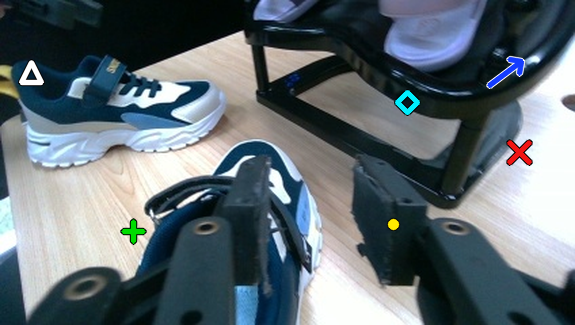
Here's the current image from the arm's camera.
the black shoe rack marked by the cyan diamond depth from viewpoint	19 cm.
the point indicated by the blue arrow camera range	17 cm.
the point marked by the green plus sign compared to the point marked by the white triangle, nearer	The point marked by the green plus sign.
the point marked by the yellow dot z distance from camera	7 cm.
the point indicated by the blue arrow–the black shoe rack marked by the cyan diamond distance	6 cm.
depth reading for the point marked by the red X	27 cm.
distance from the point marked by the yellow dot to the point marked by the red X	28 cm.
